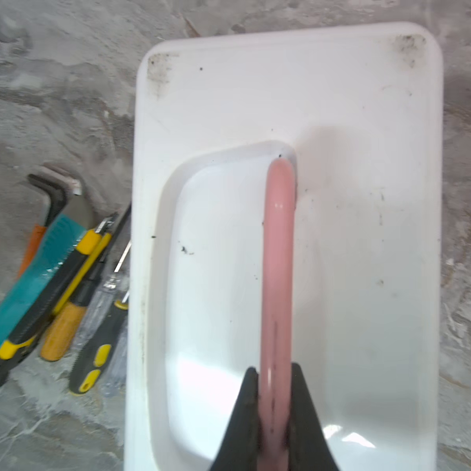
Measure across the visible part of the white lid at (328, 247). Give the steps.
True size ≈ 13.3 cm
Edge pixels: (132, 244), (440, 250)
Size in the image = √((440 − 132)² + (250 − 244)²) = 308 px
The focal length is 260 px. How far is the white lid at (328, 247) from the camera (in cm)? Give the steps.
Distance from the camera = focal length × true size / size in the image = 260 × 13.3 / 308 = 11.2 cm
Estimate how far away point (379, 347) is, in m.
0.11
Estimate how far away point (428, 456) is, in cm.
10.5
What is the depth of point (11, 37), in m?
0.28
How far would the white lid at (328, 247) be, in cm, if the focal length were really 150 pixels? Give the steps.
Distance from the camera = focal length × true size / size in the image = 150 × 13.3 / 308 = 6.5 cm
